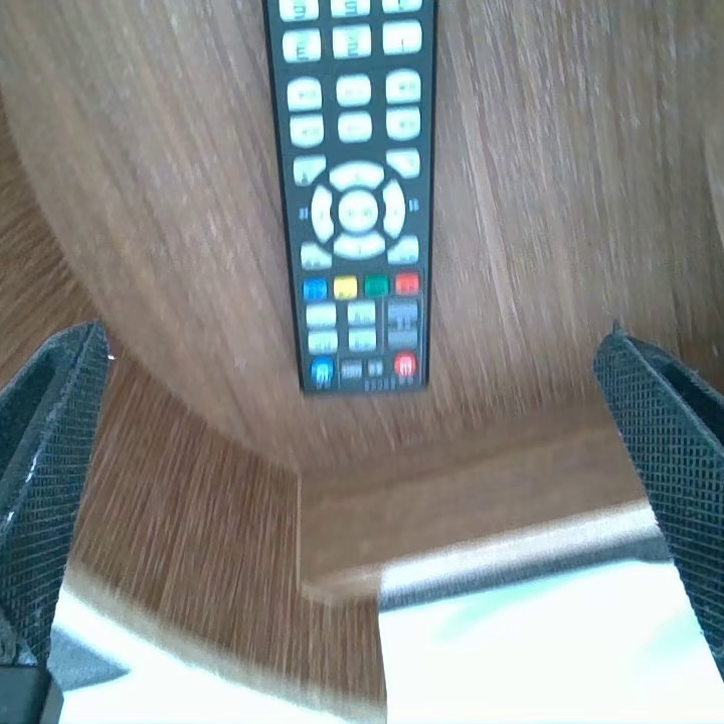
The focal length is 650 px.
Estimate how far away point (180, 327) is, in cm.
24.3
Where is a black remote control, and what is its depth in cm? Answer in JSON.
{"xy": [352, 46], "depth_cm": 19.0}
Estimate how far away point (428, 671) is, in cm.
50.1
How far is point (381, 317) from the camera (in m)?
0.231
